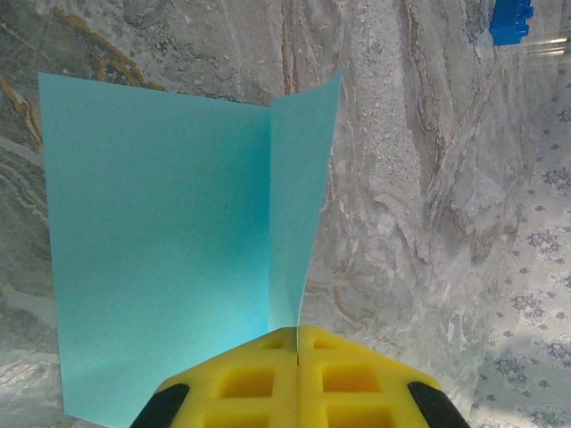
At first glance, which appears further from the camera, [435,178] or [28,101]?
[435,178]

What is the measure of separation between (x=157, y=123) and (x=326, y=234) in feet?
0.35

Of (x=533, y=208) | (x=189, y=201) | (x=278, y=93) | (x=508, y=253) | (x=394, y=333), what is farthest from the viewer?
(x=533, y=208)

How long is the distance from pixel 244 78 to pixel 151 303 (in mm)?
89

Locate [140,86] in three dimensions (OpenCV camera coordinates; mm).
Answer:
(-46, -39, 106)

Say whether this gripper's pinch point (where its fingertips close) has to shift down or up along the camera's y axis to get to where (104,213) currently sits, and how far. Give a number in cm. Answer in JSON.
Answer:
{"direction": "up", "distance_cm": 3.5}

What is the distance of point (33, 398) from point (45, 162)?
0.223 feet

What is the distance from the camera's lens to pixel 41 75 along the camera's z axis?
88mm

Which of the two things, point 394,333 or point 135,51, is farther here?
point 394,333

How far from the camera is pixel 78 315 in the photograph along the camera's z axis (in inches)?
4.11

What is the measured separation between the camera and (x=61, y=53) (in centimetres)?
9.0

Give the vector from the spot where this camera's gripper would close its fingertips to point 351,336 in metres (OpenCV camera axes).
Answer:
(0.040, 0.046, 0.137)

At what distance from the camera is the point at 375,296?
24.4cm

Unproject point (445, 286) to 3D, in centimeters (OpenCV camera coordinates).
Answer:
(15.7, 7.3, 35.2)

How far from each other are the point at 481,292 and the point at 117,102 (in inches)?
19.57

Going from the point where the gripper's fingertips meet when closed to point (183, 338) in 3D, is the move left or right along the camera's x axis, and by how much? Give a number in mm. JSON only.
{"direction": "left", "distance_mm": 41}

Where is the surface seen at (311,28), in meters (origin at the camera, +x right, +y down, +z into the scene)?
(0.010, -0.082, 0.153)

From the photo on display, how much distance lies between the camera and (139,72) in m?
0.10

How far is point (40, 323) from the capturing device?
0.321ft

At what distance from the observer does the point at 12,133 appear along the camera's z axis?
0.09 m

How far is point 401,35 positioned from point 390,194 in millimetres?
97

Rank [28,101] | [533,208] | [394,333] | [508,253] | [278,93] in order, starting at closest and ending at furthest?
[28,101] < [278,93] < [394,333] < [508,253] < [533,208]

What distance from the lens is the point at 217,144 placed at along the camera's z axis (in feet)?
0.41

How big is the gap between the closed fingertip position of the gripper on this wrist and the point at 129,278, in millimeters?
58

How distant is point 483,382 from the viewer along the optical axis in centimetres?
61.2

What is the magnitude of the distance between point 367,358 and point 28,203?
0.09 metres

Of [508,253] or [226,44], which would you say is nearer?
[226,44]
